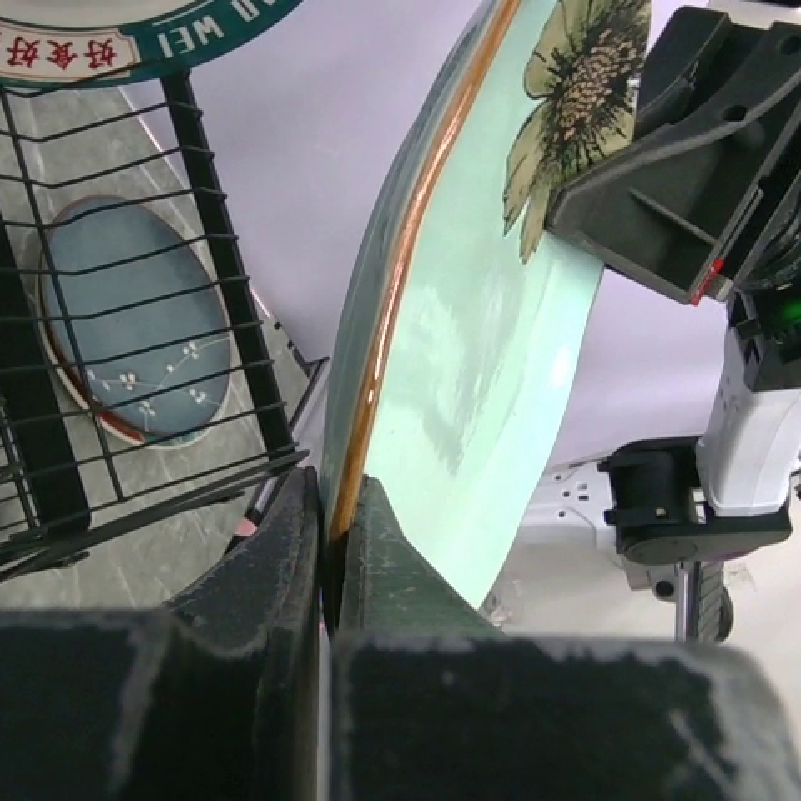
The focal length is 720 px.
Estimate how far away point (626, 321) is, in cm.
82.3
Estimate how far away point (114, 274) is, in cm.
61.1
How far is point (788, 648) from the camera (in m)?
1.246
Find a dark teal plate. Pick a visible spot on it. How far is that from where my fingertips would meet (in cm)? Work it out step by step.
Where the fingertips would meet: pixel (345, 490), depth ≈ 14.9 cm
Dark teal plate: pixel (134, 326), depth ≈ 61.9 cm
Ahead = object depth - fingertip depth = 61.9 - 14.9 = 47.0 cm
Right of the fingertips ≈ -20.1 cm
Down from the fingertips ≈ -8.5 cm
Straight-line distance = √(ahead² + right² + down²) = √(47.0² + (-20.1)² + (-8.5)²) = 51.8 cm
